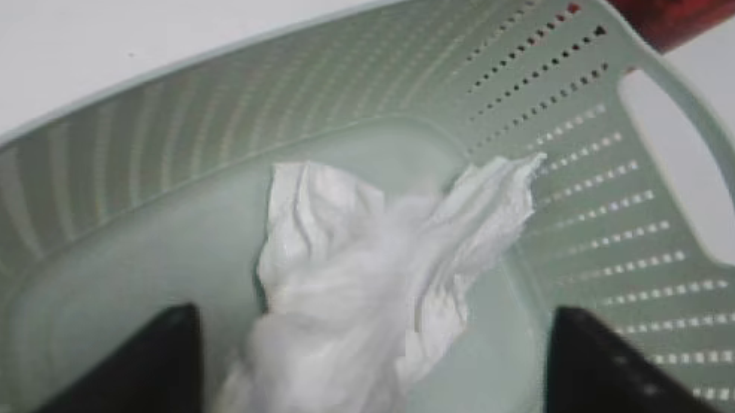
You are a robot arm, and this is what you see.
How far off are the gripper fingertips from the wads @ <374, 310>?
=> approximately 123 millimeters
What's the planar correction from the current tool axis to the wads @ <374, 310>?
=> 3 millimeters right, 59 millimeters down
